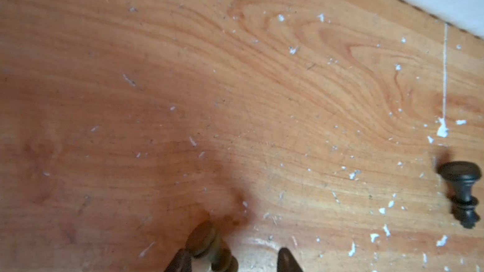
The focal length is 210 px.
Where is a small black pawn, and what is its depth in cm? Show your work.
Location: (462, 174)
Edges: (455, 161), (478, 221)
Size in the image = √((478 - 455)² + (221 - 161)²) = 64 px
True size ≈ 4.2 cm
Distance from the camera = focal length · true size / size in the image = 210 · 4.2 / 64 = 13.8 cm
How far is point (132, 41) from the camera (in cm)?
9.7
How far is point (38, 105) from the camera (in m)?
0.09
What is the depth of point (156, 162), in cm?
10.0
